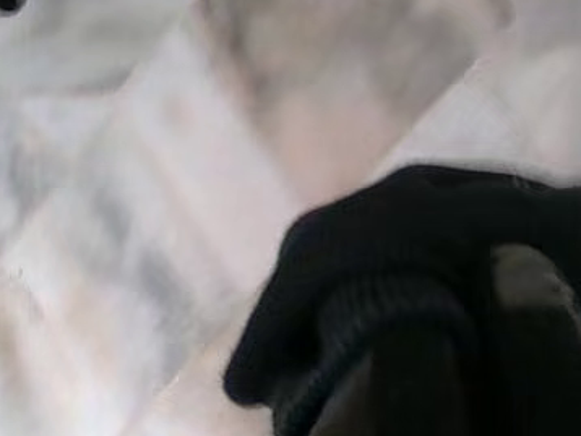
From the look of it, the surface at [242, 198] is 28.6 inches from the camera.
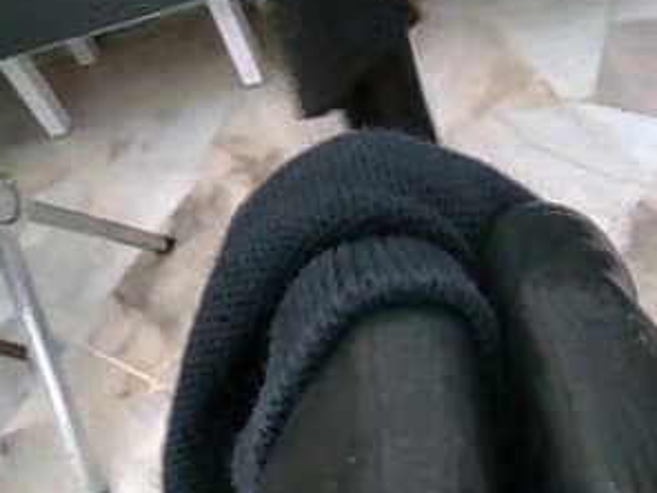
From the look of it, the surface at [76, 445] is 39.2 inches from the camera.
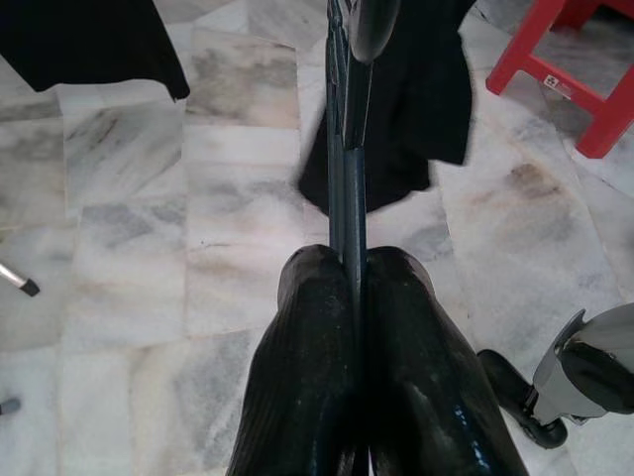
From the look of it, the surface at [61, 318] is 33.3 inches from the camera.
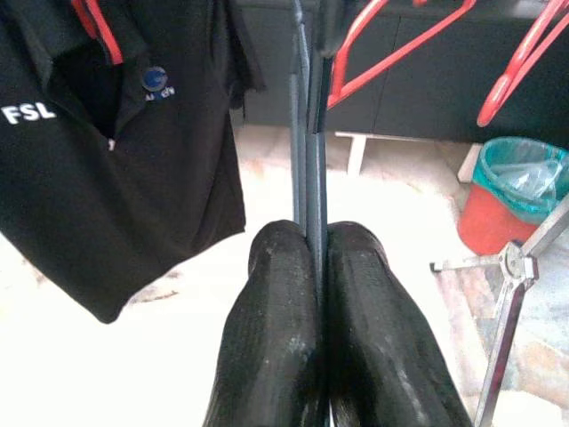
From the look of it, the surface at [159, 321] is 33.3 inches from the camera.
